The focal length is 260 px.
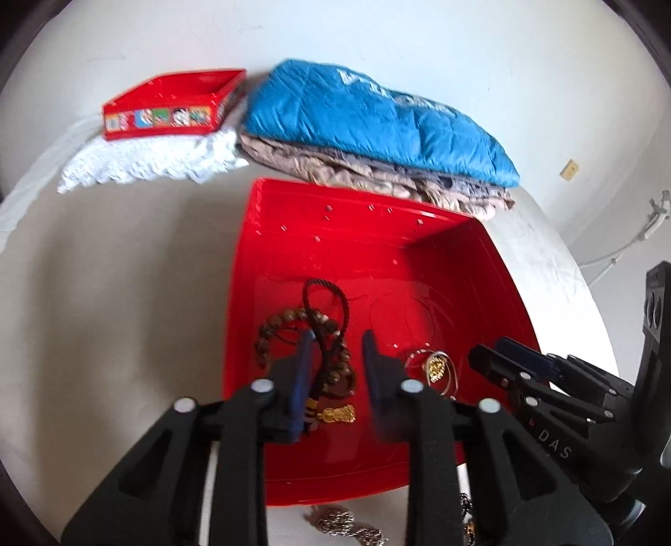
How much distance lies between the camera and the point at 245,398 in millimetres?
70

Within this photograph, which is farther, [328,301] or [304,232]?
[304,232]

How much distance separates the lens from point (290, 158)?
1.056 feet

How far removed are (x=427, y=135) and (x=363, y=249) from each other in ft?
0.703

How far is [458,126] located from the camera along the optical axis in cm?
34.5

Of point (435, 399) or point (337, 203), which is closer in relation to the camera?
point (435, 399)

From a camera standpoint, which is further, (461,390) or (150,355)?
(461,390)

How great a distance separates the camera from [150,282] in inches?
7.43

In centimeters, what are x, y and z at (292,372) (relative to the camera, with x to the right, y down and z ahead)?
(-1.6, 3.4, 8.7)

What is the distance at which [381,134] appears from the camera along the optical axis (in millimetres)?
313

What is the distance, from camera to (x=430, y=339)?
23.5cm

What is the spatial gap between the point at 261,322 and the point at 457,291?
22.0 cm

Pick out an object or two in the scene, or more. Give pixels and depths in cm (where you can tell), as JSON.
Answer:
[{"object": "gold pendant", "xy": [436, 370], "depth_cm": 21.1}, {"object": "small red box", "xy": [172, 105], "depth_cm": 26.2}, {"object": "silver chain", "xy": [348, 525]}, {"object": "red plastic tray", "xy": [495, 303], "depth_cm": 23.6}]

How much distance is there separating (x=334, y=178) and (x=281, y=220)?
0.123 meters

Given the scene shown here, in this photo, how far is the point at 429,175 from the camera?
360mm

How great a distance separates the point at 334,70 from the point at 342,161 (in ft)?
0.627

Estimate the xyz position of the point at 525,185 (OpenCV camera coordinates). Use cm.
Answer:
(68.8, -33.1, 71.4)

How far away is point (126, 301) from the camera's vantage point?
17.0 cm
